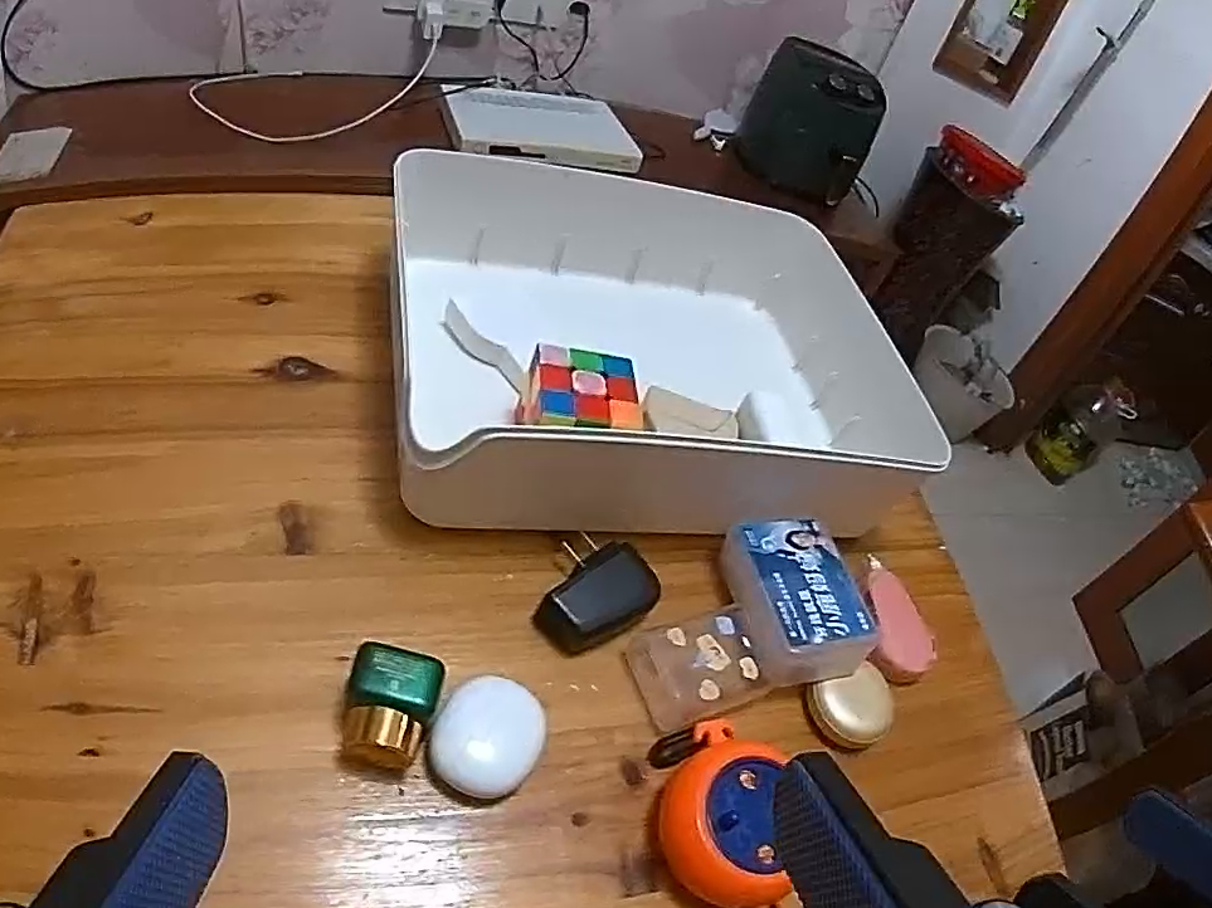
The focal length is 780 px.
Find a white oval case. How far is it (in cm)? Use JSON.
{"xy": [487, 736], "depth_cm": 31.1}
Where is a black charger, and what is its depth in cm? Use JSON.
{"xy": [594, 597], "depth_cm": 35.7}
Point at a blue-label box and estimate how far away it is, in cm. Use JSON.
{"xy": [799, 585], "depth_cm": 36.4}
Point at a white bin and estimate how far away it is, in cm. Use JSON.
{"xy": [680, 484], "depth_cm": 36.8}
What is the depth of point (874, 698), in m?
0.365
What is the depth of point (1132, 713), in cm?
100.6
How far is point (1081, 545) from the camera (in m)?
1.536
